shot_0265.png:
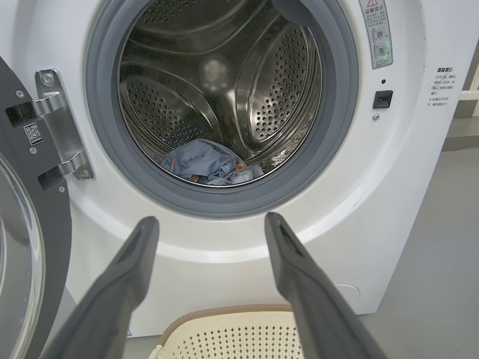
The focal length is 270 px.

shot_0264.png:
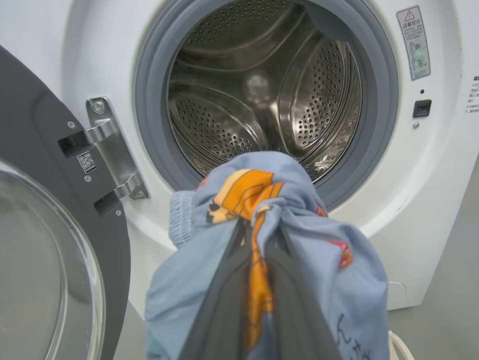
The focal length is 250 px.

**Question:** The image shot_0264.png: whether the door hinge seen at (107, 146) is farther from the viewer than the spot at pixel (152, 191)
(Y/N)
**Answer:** N.

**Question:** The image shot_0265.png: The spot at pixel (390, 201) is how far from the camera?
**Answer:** Estimated at 15.6 inches.

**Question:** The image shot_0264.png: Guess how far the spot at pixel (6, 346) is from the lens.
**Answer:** Its depth is about 8.0 inches.

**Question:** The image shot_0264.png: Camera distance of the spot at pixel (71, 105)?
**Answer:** I'd say 10.8 inches.

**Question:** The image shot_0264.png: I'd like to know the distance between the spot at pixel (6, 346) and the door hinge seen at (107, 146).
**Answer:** Straight line: 7.9 inches.

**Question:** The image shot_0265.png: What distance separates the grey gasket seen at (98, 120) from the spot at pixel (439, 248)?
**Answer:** Somewhere around 33.1 inches.

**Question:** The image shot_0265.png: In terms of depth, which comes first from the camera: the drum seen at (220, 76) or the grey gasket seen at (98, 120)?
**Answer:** Going with the grey gasket.

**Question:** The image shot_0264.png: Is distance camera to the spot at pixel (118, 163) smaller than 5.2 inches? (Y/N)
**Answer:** N.

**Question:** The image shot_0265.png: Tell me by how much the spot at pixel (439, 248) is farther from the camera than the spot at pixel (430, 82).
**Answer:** I'd say 16.0 inches.

